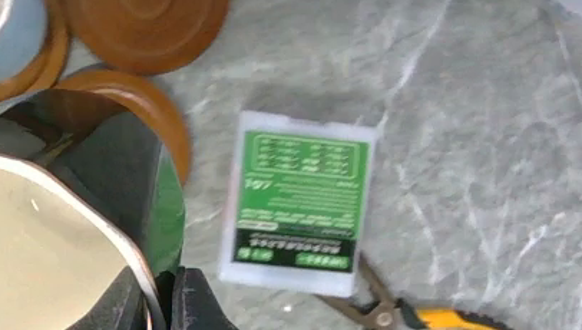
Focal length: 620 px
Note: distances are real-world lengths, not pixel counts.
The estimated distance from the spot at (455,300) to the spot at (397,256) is 5.1cm.
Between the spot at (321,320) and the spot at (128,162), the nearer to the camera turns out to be the spot at (128,162).
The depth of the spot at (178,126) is 40.1cm.
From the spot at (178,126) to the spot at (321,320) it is 16.4cm.
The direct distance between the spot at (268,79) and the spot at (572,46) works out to 20.6cm.
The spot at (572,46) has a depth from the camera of 45.6cm.
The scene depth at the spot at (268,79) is 42.1cm.
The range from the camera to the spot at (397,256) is 43.9cm.
